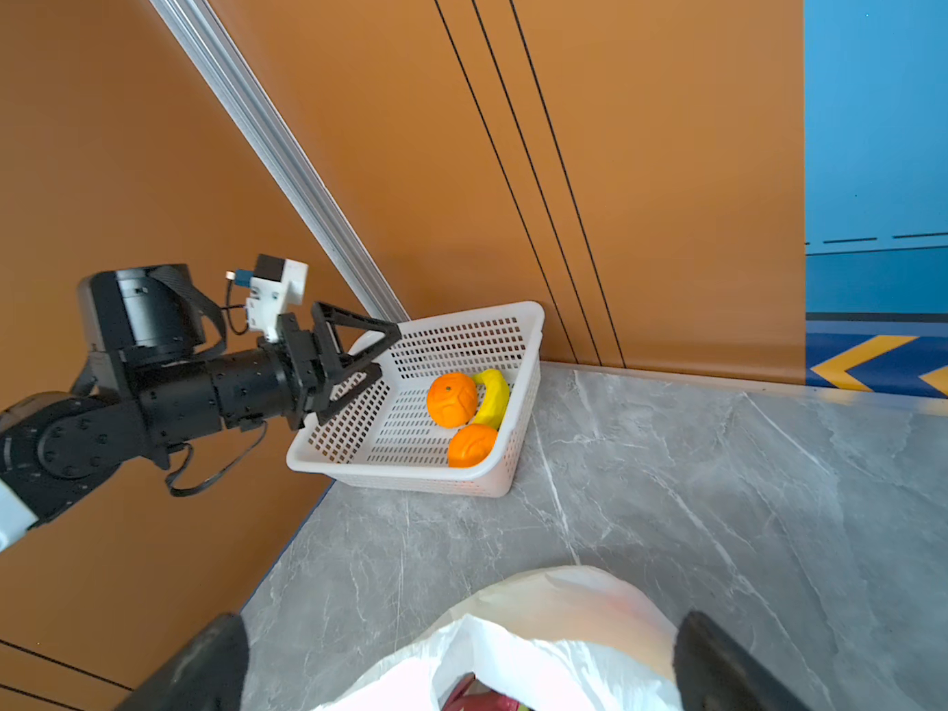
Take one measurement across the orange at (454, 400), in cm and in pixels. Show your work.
True size ≈ 7.4 cm
Edges: (427, 400), (478, 400)
Size in the image = 478 - 427 = 51 px
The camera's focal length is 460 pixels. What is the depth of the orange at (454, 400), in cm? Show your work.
Depth = focal length * true size / size in the image = 460 * 7.4 / 51 = 66.7 cm
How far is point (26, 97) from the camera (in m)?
0.487
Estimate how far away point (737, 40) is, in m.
0.336
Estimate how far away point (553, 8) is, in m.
0.384
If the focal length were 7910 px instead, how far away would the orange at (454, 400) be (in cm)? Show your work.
Depth = focal length * true size / size in the image = 7910 * 7.4 / 51 = 1147.7 cm
